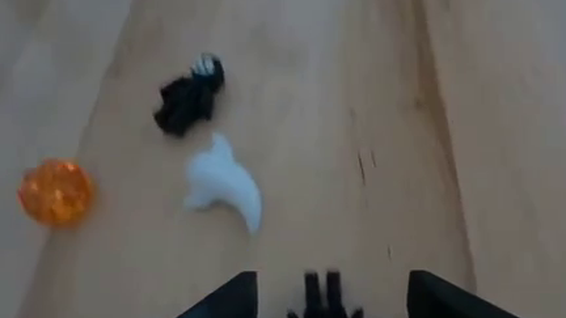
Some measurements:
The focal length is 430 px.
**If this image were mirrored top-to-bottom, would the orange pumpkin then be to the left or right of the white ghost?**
Left.

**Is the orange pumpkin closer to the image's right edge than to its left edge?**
No.

